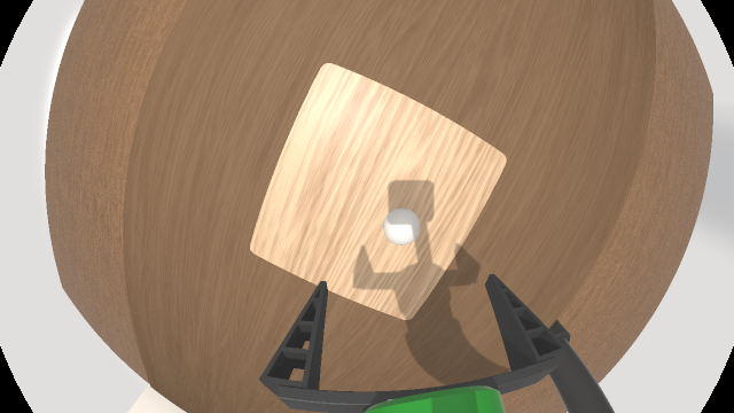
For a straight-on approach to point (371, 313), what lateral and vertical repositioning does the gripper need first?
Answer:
About 2.1 cm to the left and 17.5 cm down.
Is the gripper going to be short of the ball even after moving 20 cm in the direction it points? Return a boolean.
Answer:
false
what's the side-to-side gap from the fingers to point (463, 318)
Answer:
Probably 11.6 cm to the right.
